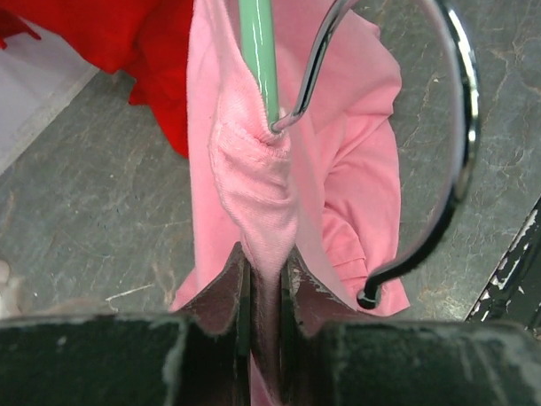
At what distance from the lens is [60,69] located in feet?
1.978

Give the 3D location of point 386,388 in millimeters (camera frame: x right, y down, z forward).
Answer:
(10, 16, 30)

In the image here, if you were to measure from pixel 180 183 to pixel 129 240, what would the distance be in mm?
101

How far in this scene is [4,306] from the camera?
1.491 feet

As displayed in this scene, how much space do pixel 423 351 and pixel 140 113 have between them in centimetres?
59.1

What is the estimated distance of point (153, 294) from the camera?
0.410m

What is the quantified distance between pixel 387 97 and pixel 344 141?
7.0 centimetres

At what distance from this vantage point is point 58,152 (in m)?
0.584

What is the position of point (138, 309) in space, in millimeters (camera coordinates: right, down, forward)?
(-156, 126, 408)

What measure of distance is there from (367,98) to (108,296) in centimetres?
38.9

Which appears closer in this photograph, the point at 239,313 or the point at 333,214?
the point at 239,313

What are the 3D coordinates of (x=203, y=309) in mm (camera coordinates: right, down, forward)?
(-15, 24, 79)

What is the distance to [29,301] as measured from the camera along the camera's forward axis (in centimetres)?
46.8

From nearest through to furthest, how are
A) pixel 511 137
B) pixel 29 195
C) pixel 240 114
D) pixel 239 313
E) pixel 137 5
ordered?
pixel 239 313
pixel 240 114
pixel 511 137
pixel 137 5
pixel 29 195

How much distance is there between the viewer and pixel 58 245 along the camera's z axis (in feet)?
1.623

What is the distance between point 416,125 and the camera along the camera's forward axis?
394mm

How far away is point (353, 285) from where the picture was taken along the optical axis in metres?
0.332

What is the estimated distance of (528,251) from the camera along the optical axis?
306 mm

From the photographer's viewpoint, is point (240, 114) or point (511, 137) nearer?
point (240, 114)

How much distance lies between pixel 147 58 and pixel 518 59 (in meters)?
0.461

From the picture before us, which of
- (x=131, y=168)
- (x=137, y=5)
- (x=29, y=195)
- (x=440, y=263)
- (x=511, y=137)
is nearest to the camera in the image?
(x=440, y=263)

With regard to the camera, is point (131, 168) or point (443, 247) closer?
point (443, 247)
